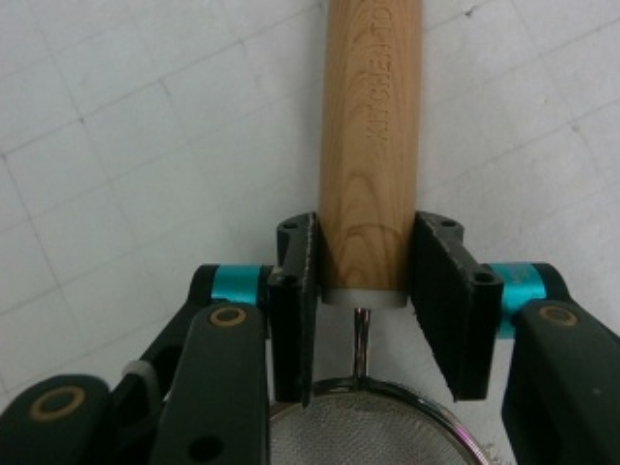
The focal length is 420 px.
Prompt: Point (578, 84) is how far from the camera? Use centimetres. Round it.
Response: 11

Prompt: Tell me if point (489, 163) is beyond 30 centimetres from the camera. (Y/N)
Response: N.

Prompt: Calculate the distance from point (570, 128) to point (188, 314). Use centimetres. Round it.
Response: 11

